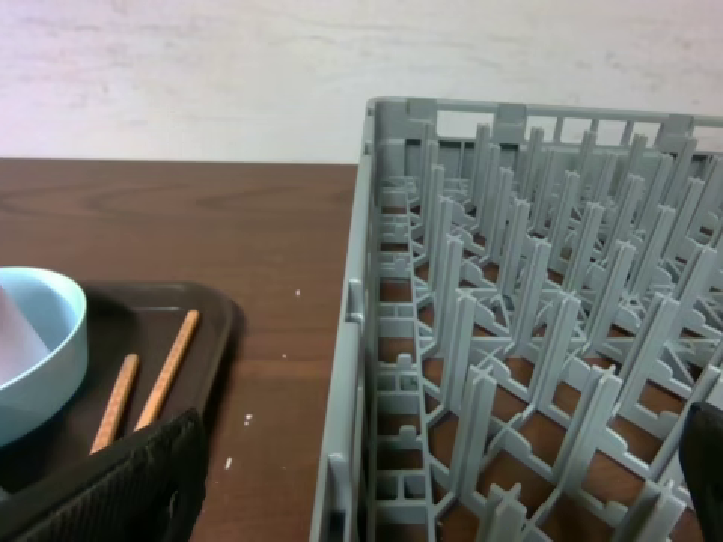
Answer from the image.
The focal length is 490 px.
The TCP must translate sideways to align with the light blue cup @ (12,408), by 21 cm to the left.
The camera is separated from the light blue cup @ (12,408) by 24 cm.
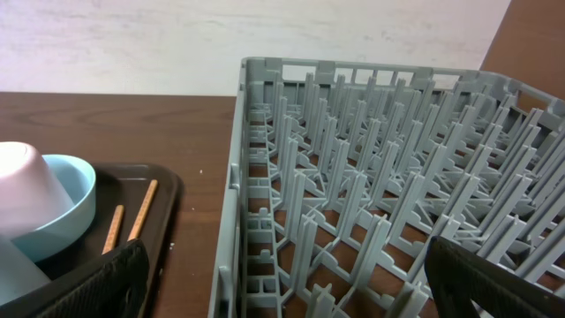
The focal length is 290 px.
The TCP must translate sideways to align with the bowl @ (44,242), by 20 cm to the left.
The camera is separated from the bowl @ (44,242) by 25 cm.
